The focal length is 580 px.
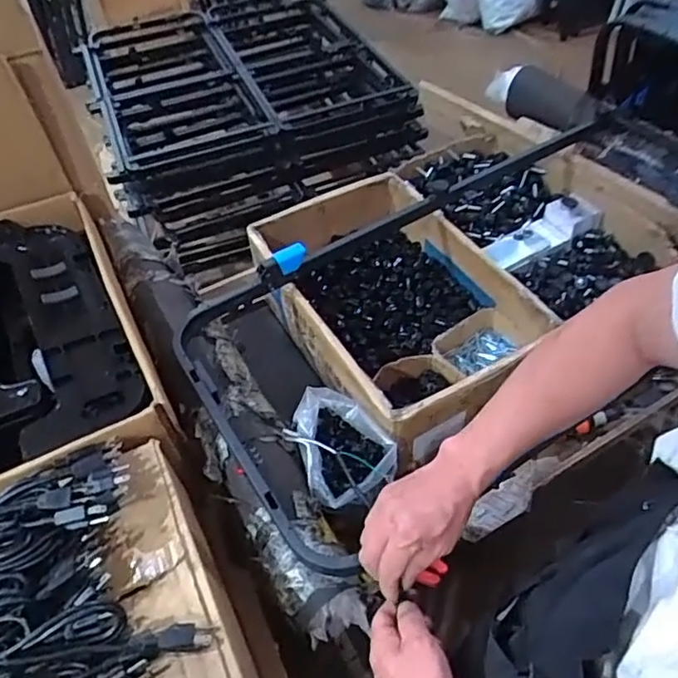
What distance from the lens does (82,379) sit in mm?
814

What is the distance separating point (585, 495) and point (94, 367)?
53.52 inches

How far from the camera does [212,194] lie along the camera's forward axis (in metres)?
2.043

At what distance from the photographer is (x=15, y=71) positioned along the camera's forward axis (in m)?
0.969

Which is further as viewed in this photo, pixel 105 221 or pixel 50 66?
pixel 105 221

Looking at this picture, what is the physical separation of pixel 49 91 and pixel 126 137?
1.332 meters

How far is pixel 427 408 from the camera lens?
84.2cm

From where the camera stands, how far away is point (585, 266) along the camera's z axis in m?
1.118

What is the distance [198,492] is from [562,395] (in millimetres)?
524

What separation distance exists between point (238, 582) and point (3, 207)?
0.808m

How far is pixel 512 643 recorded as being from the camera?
1.662 feet

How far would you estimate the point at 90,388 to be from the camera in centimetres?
80.2

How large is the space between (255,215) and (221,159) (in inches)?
9.63

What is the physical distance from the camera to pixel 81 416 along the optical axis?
0.771m

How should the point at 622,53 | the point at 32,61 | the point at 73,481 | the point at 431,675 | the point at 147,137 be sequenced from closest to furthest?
the point at 431,675
the point at 73,481
the point at 32,61
the point at 622,53
the point at 147,137

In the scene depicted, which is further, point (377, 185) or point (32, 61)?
point (377, 185)

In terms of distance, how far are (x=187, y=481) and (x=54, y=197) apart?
2.102 ft

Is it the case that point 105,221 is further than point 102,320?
Yes

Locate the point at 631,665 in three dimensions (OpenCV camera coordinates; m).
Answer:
(0.173, 0.193, 0.344)

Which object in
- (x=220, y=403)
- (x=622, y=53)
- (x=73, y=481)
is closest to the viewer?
(x=73, y=481)

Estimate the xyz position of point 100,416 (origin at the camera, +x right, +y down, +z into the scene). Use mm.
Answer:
(-314, 102, 764)

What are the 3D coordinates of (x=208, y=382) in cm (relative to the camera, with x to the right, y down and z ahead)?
(-19.1, 6.4, 85.0)

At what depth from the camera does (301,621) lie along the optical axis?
68.8 cm
